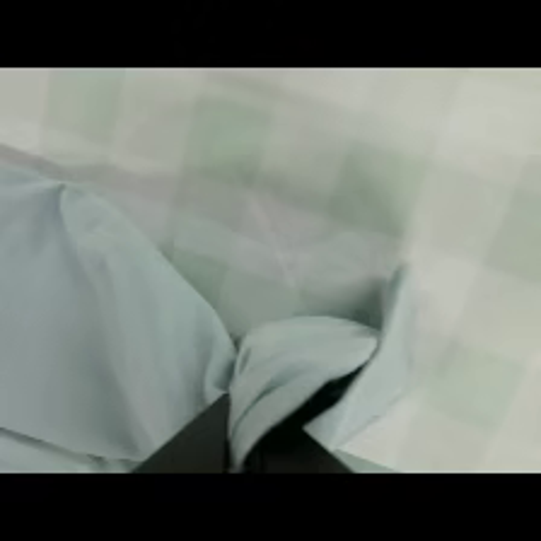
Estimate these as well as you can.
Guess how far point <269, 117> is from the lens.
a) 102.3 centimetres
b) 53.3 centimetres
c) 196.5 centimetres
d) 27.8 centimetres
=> d
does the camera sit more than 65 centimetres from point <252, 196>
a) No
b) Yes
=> a
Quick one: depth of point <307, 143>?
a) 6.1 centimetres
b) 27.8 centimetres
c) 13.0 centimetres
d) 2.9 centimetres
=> b
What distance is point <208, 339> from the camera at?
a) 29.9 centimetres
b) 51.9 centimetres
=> a
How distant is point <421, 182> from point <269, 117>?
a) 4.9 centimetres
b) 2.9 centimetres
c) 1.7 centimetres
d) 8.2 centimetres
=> d
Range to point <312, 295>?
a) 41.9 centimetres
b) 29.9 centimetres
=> b
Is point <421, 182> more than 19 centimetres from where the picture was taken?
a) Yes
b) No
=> a
